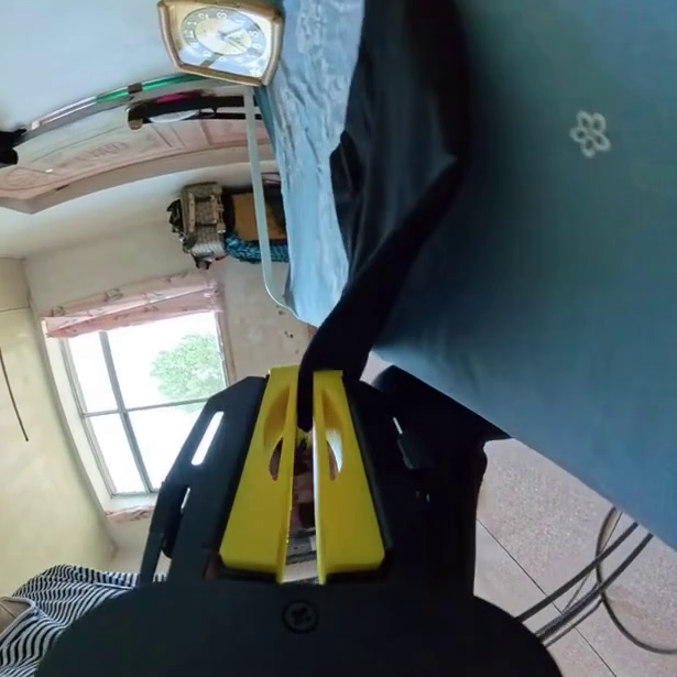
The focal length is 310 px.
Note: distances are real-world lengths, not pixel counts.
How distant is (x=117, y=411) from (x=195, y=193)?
119.41 inches

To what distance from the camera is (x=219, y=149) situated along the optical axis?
2059mm

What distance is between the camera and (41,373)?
105.39 inches

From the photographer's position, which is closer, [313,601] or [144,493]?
[313,601]

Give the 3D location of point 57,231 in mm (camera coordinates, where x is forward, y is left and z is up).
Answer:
(2245, 2790, 1211)

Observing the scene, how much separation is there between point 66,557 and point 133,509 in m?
1.235

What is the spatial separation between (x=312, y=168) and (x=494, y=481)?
120.1 centimetres

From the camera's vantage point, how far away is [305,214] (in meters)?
0.888

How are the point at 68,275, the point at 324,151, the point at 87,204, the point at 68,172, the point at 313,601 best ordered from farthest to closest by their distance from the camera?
the point at 68,275, the point at 87,204, the point at 68,172, the point at 324,151, the point at 313,601

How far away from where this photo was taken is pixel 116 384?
333.6 centimetres

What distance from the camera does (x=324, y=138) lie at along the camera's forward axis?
60.3 cm

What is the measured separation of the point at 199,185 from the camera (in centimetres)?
234.7

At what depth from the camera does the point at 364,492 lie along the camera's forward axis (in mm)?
70

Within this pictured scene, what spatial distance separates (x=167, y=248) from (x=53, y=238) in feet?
4.349

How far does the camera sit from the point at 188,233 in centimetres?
237.1

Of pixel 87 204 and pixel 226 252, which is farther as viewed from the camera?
pixel 226 252

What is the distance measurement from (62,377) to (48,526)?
194.5cm

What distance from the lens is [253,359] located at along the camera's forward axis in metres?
3.662

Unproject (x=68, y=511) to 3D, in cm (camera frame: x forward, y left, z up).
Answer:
(259.7, 348.9, -215.9)

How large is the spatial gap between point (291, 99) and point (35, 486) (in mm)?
4284

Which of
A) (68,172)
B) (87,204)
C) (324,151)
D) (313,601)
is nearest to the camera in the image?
(313,601)

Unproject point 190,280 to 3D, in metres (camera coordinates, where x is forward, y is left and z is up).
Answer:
(3.199, 1.631, 0.689)

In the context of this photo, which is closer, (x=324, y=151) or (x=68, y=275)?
(x=324, y=151)
